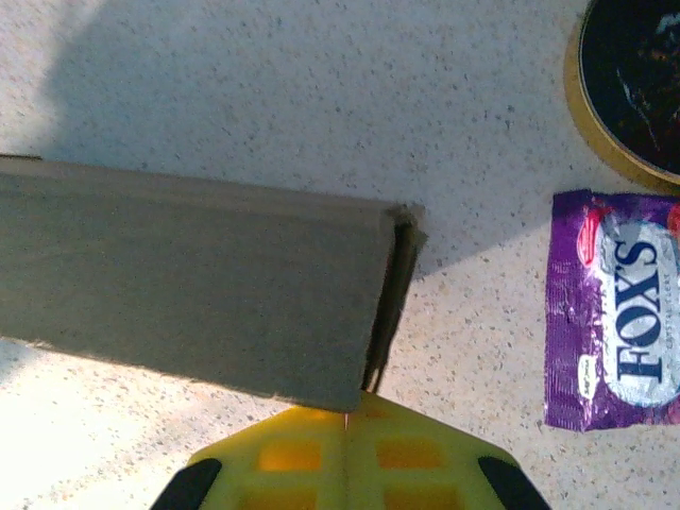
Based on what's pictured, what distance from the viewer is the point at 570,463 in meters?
0.240

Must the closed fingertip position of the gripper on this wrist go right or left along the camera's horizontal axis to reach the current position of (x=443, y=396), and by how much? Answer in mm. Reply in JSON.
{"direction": "right", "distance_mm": 61}

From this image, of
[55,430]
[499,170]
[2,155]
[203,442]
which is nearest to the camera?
[499,170]

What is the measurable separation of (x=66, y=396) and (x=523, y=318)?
0.325 m

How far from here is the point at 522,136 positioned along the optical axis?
25.6 centimetres

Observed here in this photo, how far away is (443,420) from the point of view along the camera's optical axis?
255 millimetres

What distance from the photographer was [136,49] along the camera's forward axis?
31.2cm

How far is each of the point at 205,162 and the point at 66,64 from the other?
0.148 m

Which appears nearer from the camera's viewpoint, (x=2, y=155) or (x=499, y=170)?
(x=499, y=170)

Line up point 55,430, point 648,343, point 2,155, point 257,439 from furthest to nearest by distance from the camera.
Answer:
point 2,155 → point 55,430 → point 648,343 → point 257,439

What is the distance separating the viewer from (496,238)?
0.838 ft

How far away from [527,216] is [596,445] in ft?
0.457

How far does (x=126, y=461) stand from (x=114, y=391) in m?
0.050

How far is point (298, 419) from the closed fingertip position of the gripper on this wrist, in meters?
0.019

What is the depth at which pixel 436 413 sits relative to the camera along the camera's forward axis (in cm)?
25.6

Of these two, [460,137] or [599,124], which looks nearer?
[599,124]

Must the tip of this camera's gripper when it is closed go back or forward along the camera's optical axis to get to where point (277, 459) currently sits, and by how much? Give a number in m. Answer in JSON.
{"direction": "back", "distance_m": 0.021}

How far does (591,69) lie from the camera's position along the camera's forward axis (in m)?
0.232

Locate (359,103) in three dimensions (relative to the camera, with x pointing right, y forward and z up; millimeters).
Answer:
(12, 277, 104)

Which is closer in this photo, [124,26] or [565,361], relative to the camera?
[565,361]

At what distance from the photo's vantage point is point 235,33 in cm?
29.7

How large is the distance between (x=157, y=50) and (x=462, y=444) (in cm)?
34.3

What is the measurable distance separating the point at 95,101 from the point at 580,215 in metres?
0.348

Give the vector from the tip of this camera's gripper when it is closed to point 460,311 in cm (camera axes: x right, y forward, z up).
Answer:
(7.2, 16.4, 0.2)

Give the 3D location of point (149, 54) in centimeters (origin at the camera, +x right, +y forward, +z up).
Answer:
(-14.4, 31.0, 15.4)

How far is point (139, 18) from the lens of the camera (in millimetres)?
313

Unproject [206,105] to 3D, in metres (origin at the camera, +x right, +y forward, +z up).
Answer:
(-0.097, 0.298, 0.111)
